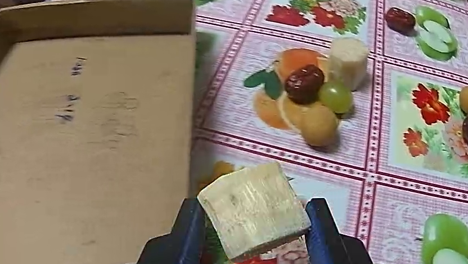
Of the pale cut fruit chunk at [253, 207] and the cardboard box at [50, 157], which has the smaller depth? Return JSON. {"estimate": "pale cut fruit chunk"}
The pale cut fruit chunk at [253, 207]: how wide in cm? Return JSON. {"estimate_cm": 2.9}
